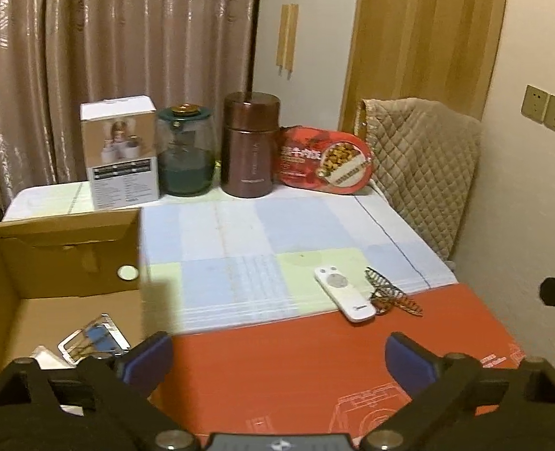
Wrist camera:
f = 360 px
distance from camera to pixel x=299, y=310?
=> Around 18.7 in
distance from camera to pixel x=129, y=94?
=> Around 54.5 in
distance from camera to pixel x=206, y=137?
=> Around 26.4 in
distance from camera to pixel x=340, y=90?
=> Around 32.3 in
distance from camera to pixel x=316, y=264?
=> Around 22.0 in
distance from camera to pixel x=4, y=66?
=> Around 42.4 in
